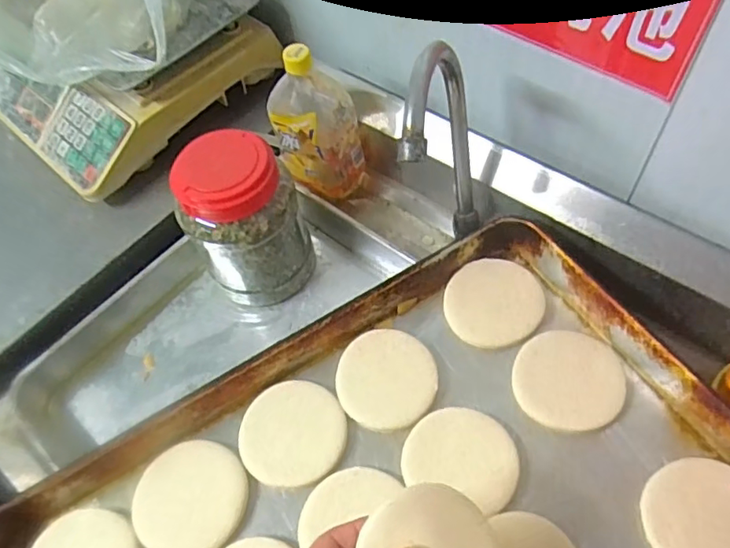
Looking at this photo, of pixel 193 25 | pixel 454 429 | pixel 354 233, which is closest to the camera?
pixel 454 429

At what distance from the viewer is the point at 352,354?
0.59 meters

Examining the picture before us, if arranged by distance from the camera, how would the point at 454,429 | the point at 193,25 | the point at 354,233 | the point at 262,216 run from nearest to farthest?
1. the point at 454,429
2. the point at 262,216
3. the point at 354,233
4. the point at 193,25

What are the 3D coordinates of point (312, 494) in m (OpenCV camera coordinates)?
(-0.046, 0.196, 0.507)

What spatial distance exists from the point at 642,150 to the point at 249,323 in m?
0.48

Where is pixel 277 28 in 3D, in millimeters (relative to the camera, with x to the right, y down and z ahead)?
(-136, -381, 887)

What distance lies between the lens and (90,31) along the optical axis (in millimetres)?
727

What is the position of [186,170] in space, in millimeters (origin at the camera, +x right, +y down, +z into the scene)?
(-184, -107, 589)

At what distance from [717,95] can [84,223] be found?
741mm

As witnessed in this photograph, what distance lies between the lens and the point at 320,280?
2.348 ft

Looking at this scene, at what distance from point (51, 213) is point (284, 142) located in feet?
1.12

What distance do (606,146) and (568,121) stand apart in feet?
0.16

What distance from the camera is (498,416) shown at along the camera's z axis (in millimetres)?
544

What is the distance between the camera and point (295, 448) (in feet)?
1.75

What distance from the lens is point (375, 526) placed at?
37.8 centimetres

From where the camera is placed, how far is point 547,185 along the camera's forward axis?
0.81 meters

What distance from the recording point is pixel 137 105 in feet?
2.55

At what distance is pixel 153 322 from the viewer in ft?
2.32

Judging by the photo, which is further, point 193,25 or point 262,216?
point 193,25

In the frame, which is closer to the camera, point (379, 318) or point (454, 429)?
point (454, 429)

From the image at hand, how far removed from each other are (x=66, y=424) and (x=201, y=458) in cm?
21.7

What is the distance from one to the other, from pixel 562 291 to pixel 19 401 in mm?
608

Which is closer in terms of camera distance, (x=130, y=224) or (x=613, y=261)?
(x=613, y=261)
